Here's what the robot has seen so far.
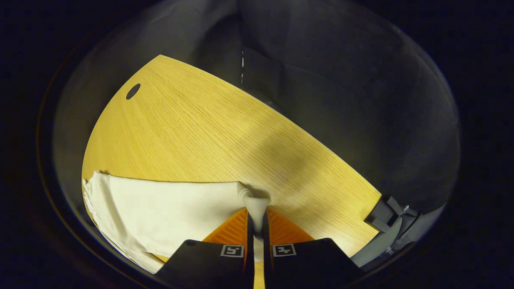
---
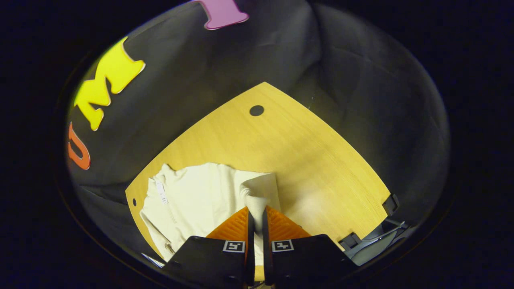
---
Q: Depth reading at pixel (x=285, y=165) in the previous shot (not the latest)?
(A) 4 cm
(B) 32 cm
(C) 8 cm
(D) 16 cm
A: D
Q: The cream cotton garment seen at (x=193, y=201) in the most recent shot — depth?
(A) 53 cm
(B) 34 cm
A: B
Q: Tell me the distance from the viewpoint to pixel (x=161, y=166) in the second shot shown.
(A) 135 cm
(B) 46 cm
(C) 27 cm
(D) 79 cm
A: B
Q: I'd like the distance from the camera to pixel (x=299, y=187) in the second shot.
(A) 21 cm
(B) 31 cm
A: B
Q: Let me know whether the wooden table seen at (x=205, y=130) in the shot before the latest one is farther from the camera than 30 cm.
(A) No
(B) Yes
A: A
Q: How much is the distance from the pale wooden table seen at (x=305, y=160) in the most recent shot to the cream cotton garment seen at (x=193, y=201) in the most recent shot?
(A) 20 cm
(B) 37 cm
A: B
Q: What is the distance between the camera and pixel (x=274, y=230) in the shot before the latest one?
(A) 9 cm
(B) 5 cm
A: A
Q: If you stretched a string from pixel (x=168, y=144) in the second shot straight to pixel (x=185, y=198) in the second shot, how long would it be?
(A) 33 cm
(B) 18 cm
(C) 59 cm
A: A
